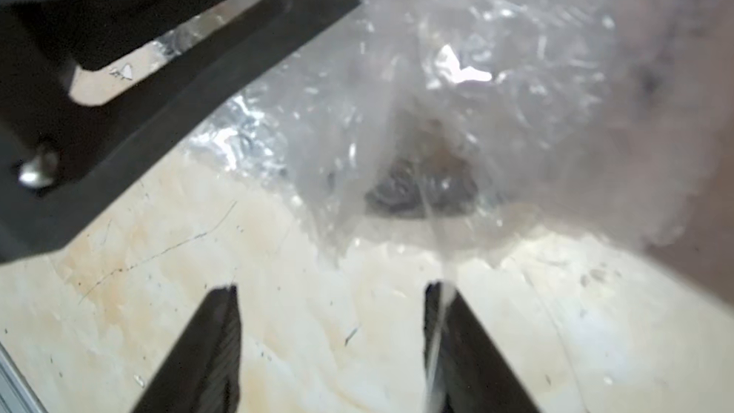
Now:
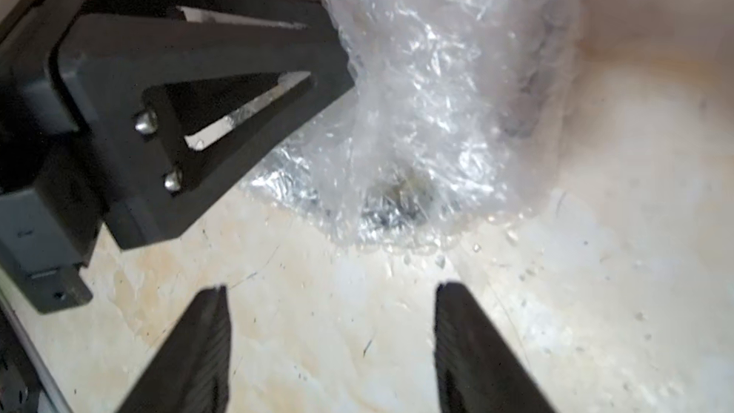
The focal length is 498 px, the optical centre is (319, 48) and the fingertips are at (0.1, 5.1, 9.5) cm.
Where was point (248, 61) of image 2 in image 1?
out of view
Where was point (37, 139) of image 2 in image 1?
out of view
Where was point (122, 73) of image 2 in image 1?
out of view
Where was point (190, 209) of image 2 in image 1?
[78, 208]
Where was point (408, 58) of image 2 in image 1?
out of view
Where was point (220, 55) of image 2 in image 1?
out of view
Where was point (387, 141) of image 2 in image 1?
[410, 101]
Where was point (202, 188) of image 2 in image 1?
[95, 177]
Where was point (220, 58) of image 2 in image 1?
out of view
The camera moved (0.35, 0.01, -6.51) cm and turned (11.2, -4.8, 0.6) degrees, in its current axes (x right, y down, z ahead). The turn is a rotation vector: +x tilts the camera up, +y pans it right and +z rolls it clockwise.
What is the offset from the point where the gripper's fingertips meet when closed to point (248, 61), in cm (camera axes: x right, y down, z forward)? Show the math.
Match in image 1: out of view, so can't triangulate
Depth by eye ≈ 14.2 cm
Right of the camera = (x - centre x) × depth / focal length = (248 - 319) × 14.2 / 498 = -2.0 cm
Down from the camera = (y - centre y) × depth / focal length = (61 - 48) × 14.2 / 498 = 0.4 cm
Offset = (right, down, depth) - fingertips = (-2.0, 0.4, 14.2) - (0.1, 5.1, 9.5) = (-2.1, -4.7, 4.7) cm
Between the fingers? no
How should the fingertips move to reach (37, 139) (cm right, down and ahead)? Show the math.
Match in image 1: out of view, so can't triangulate
Depth by eye ≈ 13.0 cm
Right of the camera ≈ -7.4 cm
Down from the camera ≈ 2.2 cm
Offset = (right, down, depth) - fingertips = (-7.4, 2.2, 13.0) - (0.1, 5.1, 9.5) = (-7.5, -2.9, 3.5) cm
Between the fingers? no
